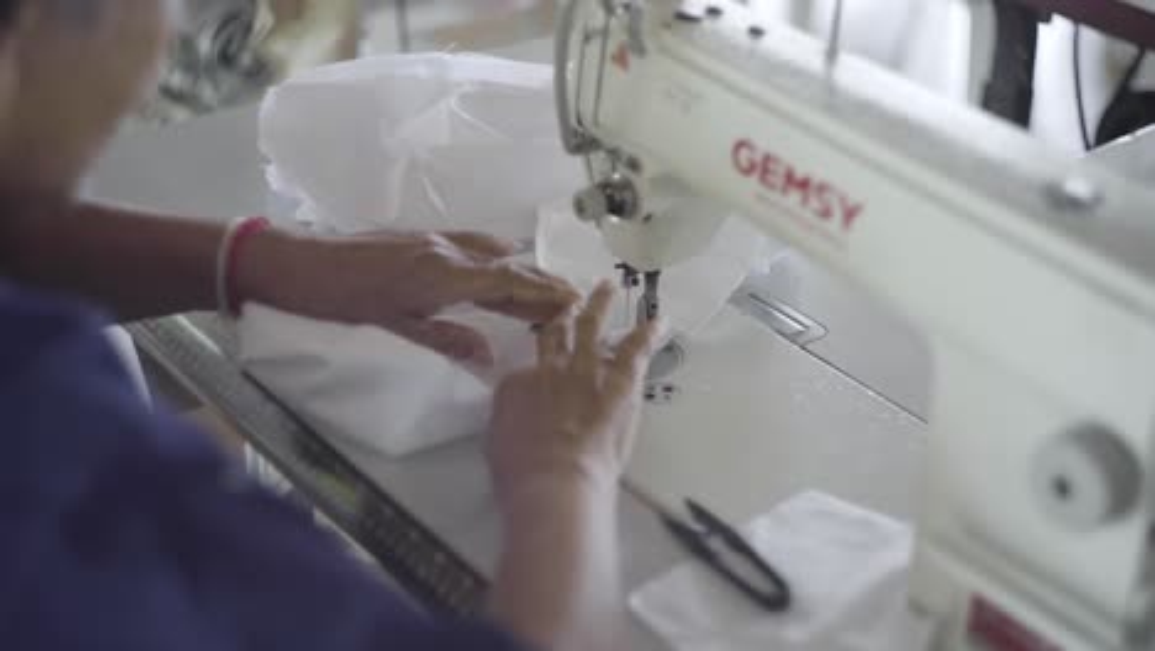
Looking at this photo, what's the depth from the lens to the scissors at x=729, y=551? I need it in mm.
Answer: The depth is 1306 mm.
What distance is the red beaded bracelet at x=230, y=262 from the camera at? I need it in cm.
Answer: It's about 145 cm away.
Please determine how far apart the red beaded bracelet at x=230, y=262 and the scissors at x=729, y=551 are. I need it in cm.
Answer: Straight line: 37 cm.
